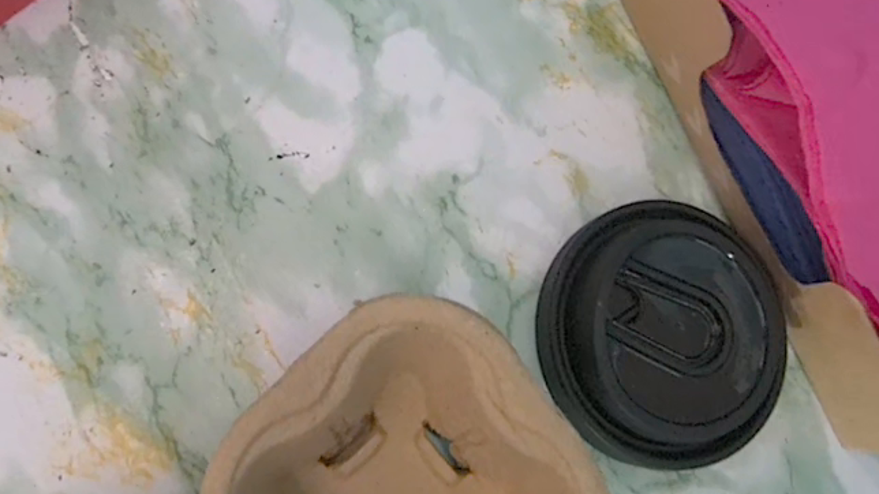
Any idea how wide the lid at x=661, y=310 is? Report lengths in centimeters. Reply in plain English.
Maybe 8.9 centimetres.
